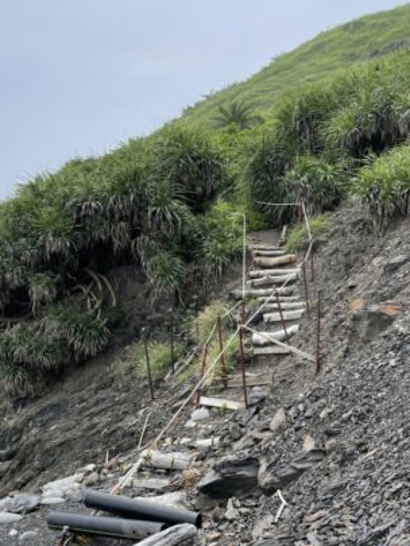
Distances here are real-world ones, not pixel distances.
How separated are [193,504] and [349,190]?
6395mm

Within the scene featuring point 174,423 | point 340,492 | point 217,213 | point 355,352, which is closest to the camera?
point 340,492

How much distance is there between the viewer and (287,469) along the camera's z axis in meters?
5.07

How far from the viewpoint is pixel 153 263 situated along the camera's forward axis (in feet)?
38.5

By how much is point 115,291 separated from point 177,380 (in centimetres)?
291

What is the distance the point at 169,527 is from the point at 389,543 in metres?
2.18

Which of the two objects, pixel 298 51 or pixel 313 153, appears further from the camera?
pixel 298 51

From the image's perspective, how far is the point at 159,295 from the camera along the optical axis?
459 inches

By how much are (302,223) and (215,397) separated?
14.0 ft

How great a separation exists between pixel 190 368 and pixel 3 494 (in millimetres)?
3175

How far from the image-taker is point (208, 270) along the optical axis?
1153cm

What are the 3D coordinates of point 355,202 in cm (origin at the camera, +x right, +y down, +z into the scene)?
(213, -99, 1061)

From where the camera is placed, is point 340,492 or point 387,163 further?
point 387,163

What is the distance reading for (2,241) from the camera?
12521mm

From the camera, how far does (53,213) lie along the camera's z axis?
484 inches

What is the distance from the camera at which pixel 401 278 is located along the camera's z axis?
7548 millimetres

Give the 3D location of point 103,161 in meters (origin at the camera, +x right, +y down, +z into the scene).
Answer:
(-1.89, -2.07, 13.73)

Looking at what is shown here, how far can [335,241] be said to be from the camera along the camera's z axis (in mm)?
10387

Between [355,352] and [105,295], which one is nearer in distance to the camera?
[355,352]

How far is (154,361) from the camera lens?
1050 centimetres

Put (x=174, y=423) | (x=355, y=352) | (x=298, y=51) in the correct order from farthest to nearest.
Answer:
(x=298, y=51), (x=174, y=423), (x=355, y=352)

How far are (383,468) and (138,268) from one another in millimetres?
8495

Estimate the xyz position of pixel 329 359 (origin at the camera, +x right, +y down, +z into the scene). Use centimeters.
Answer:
(123, 85, 725)
